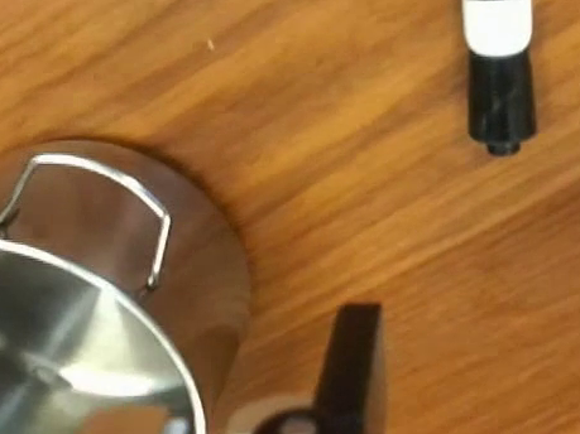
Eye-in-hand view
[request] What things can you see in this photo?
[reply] A shiny metal pot, a black and white marker-like object and a black part at the bottom edge, all over a wooden surface.
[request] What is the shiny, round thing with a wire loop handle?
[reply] A metal pot
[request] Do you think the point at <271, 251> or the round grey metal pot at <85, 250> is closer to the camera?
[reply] the round grey metal pot at <85, 250>
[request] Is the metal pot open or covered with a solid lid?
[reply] It looks open, with its shiny inside showing.
